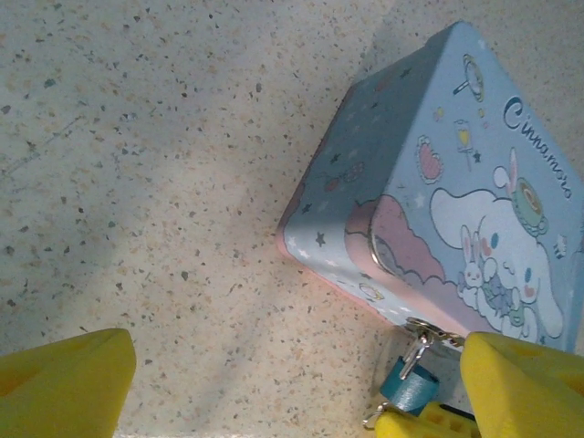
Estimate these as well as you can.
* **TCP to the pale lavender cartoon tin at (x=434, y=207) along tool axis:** 65mm
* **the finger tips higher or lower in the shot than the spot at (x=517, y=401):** higher
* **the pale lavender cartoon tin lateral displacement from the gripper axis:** right 56mm
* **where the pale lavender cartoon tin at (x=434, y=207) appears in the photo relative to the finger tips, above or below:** above
